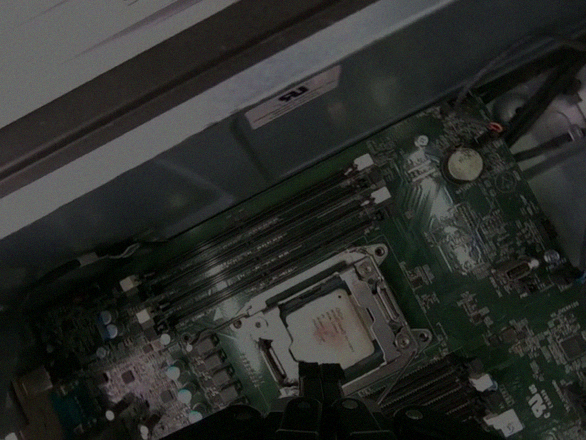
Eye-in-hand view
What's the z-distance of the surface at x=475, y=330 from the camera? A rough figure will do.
~210 millimeters.

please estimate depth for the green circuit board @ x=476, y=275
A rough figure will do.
~211 millimeters.

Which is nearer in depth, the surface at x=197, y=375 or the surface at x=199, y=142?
The surface at x=199, y=142.

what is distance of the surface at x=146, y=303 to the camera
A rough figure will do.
~207 millimeters.

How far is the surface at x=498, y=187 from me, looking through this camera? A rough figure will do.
~212 millimeters.

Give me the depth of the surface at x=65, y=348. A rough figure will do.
~218 millimeters.

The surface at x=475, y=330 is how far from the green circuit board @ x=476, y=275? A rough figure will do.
~32 millimeters.

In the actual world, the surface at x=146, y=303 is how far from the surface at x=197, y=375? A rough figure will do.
~53 millimeters.

